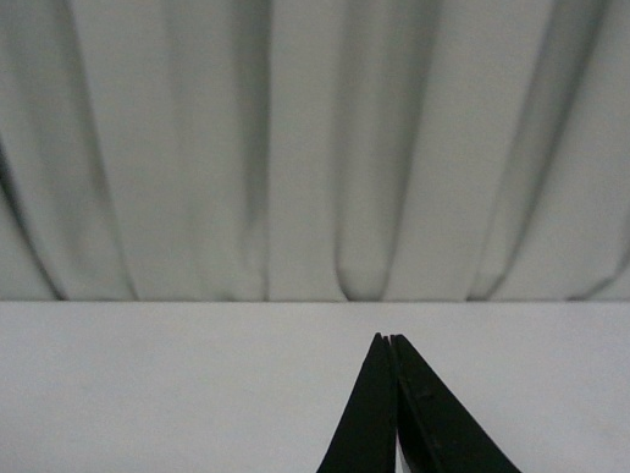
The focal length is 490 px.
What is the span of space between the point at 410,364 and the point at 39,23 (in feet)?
1.272

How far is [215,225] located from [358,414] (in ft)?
1.329

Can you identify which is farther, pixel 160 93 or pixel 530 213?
pixel 530 213

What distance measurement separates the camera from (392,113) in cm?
40.6

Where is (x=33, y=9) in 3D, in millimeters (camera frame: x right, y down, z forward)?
(-199, -161, 347)

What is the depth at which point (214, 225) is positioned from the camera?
465 mm

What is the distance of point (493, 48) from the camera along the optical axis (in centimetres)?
34.6

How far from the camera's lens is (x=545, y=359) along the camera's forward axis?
511 millimetres

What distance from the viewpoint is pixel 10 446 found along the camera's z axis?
0.415m

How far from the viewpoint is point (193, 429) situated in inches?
17.02

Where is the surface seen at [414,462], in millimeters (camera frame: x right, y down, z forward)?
(17, 38, 81)

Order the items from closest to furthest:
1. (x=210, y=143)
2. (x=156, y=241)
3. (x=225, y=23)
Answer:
(x=225, y=23), (x=210, y=143), (x=156, y=241)

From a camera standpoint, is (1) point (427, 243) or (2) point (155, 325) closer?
(1) point (427, 243)

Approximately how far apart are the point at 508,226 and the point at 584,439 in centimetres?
20.7

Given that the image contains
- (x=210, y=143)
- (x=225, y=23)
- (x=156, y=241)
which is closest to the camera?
(x=225, y=23)

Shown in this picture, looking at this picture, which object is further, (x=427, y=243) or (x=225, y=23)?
(x=427, y=243)

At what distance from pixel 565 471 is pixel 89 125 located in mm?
501

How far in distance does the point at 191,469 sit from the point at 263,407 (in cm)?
8.2

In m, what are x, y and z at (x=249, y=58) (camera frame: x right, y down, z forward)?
(-0.050, -0.137, 0.373)

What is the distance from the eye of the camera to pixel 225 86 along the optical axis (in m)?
0.382

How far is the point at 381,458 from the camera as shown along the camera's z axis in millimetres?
66

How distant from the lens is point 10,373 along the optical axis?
0.477 m

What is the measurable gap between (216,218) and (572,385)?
1.287 ft
